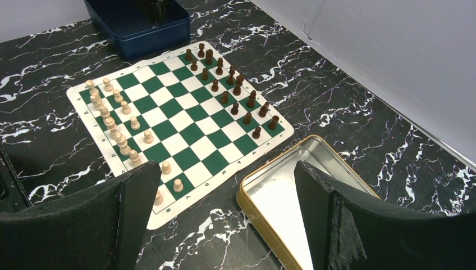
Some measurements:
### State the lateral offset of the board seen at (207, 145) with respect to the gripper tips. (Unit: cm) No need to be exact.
Left: 5cm.

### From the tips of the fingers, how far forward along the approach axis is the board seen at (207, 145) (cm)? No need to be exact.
20cm.

